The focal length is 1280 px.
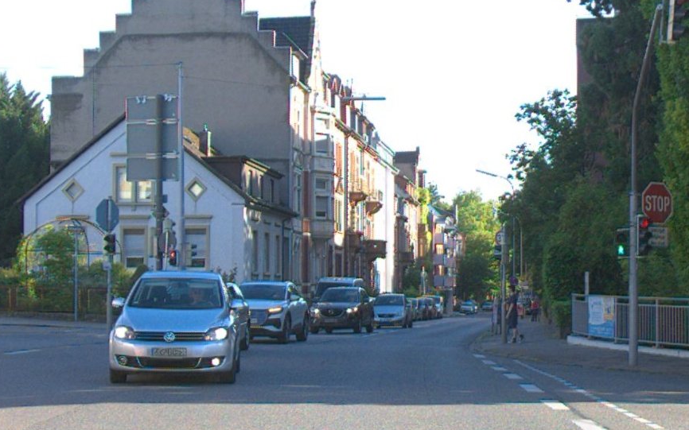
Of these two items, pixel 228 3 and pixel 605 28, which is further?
pixel 228 3

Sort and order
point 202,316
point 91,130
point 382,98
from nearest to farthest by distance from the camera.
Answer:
point 202,316 < point 382,98 < point 91,130

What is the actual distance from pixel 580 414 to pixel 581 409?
2.93 ft

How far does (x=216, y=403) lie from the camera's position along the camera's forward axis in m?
15.2

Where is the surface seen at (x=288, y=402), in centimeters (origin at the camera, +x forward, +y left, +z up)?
(1540, 67, -214)

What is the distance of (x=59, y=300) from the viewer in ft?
163

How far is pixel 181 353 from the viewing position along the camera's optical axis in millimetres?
17820

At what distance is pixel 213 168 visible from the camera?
63604mm

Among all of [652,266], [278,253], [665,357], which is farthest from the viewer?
[278,253]

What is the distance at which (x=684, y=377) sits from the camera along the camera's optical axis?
73.6 feet

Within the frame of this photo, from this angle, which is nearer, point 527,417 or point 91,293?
point 527,417

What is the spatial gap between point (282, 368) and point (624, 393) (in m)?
6.56

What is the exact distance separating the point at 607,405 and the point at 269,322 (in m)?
19.0

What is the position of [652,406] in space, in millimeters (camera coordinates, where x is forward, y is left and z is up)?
(15619, -3817, -2262)

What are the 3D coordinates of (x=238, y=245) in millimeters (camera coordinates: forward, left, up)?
(63217, 5126, -1433)

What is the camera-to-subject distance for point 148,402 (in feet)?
50.2

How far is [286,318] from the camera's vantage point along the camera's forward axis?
112ft

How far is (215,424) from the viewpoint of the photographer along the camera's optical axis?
42.7ft

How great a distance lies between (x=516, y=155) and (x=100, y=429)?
43.7 metres

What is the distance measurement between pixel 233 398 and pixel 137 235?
162 feet

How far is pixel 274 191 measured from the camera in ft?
236

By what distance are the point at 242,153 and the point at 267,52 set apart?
226 inches

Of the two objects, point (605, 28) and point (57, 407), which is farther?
point (605, 28)
